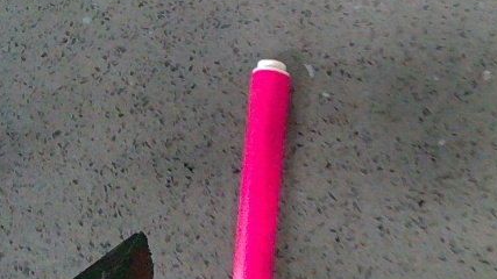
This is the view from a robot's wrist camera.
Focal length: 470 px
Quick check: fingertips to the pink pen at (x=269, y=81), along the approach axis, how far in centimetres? 9.2 cm
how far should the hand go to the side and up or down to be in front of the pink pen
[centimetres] left by 1.9 cm, then up by 0.1 cm
